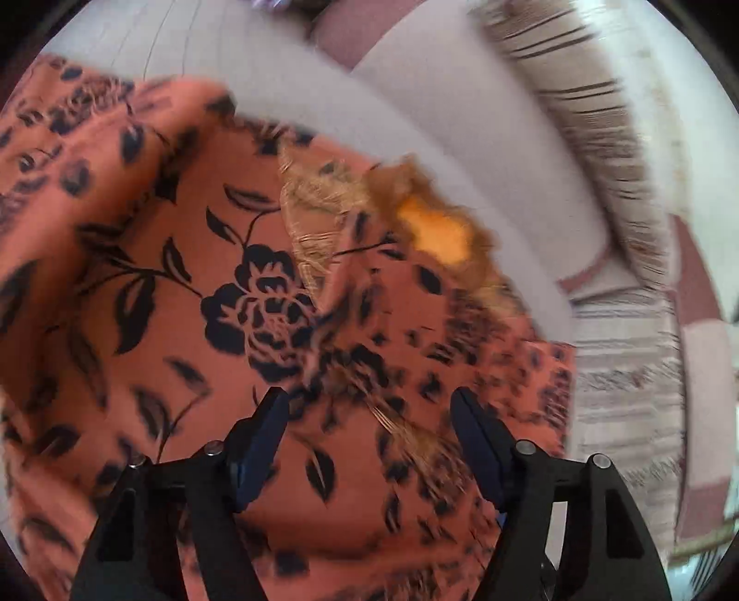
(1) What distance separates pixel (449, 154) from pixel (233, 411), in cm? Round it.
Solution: Somewhere around 43 centimetres.
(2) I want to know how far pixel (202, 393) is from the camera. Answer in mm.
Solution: Depth: 146 millimetres.
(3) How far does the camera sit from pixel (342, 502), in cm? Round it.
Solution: Estimated at 19 centimetres.
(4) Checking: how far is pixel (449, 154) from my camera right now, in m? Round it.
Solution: Estimated at 0.38 metres.
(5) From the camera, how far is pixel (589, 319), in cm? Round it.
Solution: Looks like 58 centimetres.
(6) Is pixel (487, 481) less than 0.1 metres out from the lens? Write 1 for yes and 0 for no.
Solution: 1
